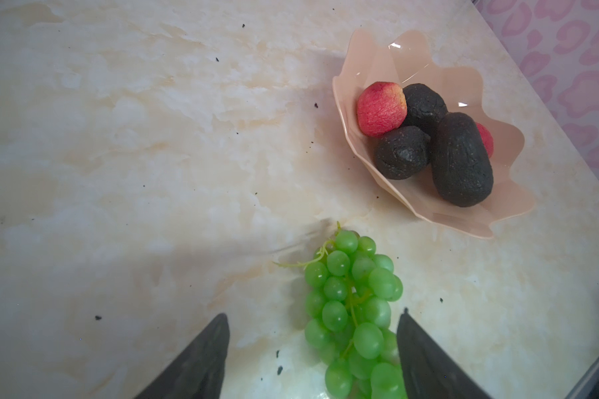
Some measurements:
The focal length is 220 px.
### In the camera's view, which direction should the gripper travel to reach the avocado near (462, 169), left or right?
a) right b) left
a)

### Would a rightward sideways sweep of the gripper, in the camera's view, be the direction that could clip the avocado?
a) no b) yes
b)

